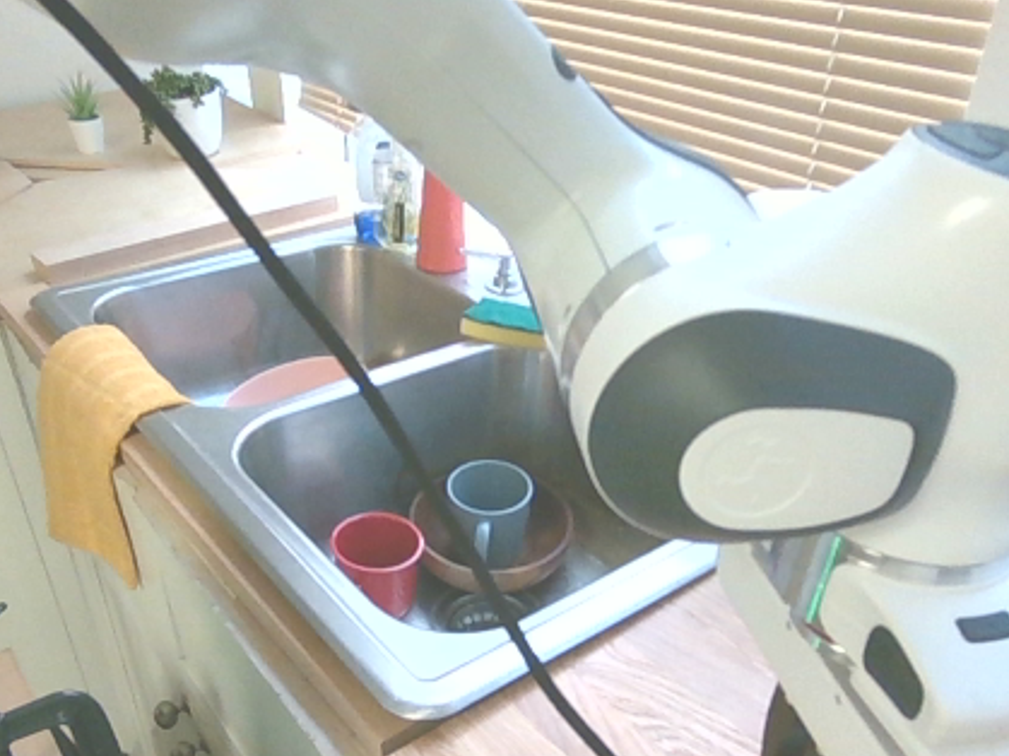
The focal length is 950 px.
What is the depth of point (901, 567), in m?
0.34
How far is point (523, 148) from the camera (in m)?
0.35
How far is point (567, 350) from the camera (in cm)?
34.4
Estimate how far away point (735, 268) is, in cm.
29.5
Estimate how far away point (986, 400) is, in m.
0.30
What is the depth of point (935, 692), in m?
0.33
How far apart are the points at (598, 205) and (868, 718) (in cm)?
23.2
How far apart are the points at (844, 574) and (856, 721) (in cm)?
7.7
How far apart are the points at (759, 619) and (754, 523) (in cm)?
17.9
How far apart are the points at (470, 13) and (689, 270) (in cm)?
11.1
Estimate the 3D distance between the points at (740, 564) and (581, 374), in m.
0.20
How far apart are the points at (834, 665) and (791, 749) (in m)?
0.08
